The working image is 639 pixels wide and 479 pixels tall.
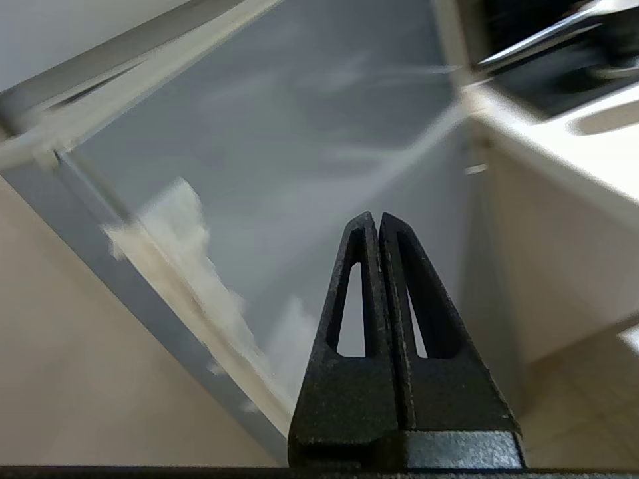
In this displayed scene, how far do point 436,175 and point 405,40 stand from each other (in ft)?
0.691

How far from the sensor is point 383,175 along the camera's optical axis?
660 millimetres

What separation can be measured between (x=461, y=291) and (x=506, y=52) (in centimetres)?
44.2

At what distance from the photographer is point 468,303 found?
2.730 feet

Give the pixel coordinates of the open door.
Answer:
[285, 132]

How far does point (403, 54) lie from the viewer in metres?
0.595

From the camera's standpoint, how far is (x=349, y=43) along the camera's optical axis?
0.567 meters

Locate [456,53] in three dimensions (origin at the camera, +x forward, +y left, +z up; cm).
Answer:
(61.8, -20.0, 27.0)

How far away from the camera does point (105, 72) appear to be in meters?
0.544

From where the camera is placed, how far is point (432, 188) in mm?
695

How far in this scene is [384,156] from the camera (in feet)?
2.124

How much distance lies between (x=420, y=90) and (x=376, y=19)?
11.6 centimetres

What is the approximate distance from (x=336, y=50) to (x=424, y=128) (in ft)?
0.584

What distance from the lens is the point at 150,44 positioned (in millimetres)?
539

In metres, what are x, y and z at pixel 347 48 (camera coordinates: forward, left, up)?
(0.568, -0.037, 0.252)
